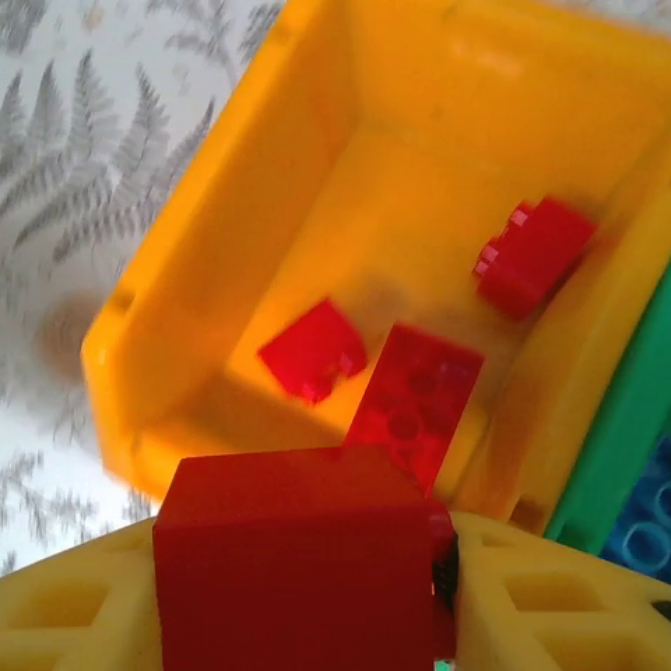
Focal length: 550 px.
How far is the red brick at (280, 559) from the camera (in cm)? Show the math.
Actual span ~ 3.6 cm
Edges: (154, 559), (434, 559)
Span in the image = 434 - 154 = 280 px
Depth = focal length * actual span / span in the image = 550 * 3.6 / 280 = 7.1 cm
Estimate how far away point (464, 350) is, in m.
0.180
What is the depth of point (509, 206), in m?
0.210
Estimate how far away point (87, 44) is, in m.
0.264
